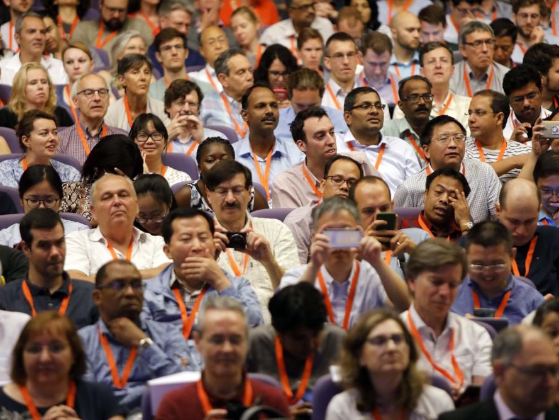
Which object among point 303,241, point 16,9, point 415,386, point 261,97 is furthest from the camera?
point 16,9

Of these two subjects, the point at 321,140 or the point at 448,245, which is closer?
the point at 448,245

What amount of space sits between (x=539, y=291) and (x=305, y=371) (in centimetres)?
209

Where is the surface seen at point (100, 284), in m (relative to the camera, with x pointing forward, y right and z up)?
(8.46, -0.65, -0.27)

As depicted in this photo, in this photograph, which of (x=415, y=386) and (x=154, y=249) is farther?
(x=154, y=249)

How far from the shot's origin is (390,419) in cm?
710

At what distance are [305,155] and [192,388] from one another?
5.87 meters

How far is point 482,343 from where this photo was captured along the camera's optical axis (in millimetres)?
8238

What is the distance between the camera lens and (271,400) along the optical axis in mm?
7235

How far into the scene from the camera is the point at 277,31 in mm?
18172

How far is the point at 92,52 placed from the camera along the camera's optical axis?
56.0 feet

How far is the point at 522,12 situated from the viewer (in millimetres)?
18037

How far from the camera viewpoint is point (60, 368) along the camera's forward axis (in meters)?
7.32

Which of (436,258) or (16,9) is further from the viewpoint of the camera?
(16,9)

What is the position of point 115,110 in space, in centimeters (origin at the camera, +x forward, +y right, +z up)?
(1482, -105, 63)

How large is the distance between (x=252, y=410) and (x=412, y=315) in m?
1.80

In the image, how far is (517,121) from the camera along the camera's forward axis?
14.5 meters

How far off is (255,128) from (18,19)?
3.21m

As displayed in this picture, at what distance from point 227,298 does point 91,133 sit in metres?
6.10

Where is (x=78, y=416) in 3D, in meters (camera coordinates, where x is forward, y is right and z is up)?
(7.34, -0.63, -0.65)

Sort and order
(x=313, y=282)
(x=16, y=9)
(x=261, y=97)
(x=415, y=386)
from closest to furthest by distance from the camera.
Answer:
(x=415, y=386) → (x=313, y=282) → (x=261, y=97) → (x=16, y=9)

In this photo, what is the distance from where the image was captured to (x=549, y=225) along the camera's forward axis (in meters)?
10.5

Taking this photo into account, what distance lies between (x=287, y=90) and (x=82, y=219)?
431cm
